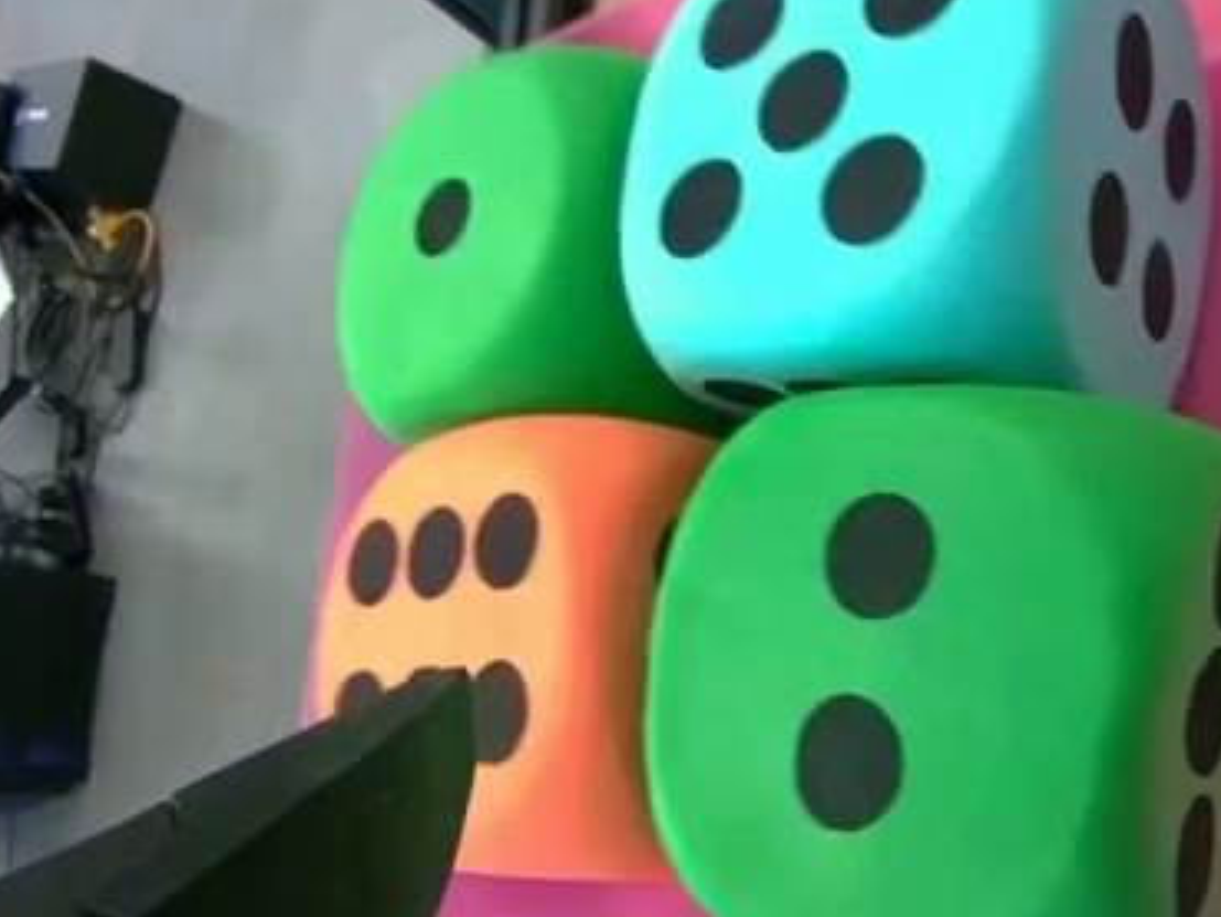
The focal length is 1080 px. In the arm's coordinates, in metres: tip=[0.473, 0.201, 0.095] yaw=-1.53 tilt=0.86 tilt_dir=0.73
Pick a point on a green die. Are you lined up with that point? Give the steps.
Green die: at (974, 607)
Where the gripper would land if it went straight down: (978, 725)
Gap right in the picture: about 0.001 m
Gap up in the picture: about 0.014 m
Picture right, in the arm's axes = (cos(yaw), sin(yaw)) = (cos(-1.53), sin(-1.53)) = (0.041, -0.999)
Picture up, in the arm's axes = (-sin(yaw), cos(yaw)) = (0.999, 0.041)
Move = gap right * picture right + gap up * picture up = 0.001 * (0.041, -0.999) + 0.014 * (0.999, 0.041) = (0.014, 0.000) m
Target = tip + move = (0.473, 0.201) + (0.014, 0.000) = (0.487, 0.201) m
Distance to move = sqrt(0.014^2 + 0.000^2) = 0.014 m
Lined up (within 0.02 m)? 0.014 < 0.02, so yes
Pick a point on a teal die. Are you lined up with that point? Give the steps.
Teal die: at (914, 210)
Where the gripper would land if it went straight down: (978, 725)
Gap right in the picture: about -0.004 m
Gap up in the picture: about 0.070 m
Picture right, in the arm's axes = (cos(yaw), sin(yaw)) = (cos(-1.53), sin(-1.53)) = (0.041, -0.999)
Picture up, in the arm's axes = (-sin(yaw), cos(yaw)) = (0.999, 0.041)
Move = gap right * picture right + gap up * picture up = -0.004 * (0.041, -0.999) + 0.070 * (0.999, 0.041) = (0.070, 0.007) m
Target = tip + move = (0.473, 0.201) + (0.070, 0.007) = (0.543, 0.208) m
Distance to move = sqrt(0.070^2 + 0.007^2) = 0.070 m
Lined up (within 0.02 m)? 0.070 >= 0.02, so no
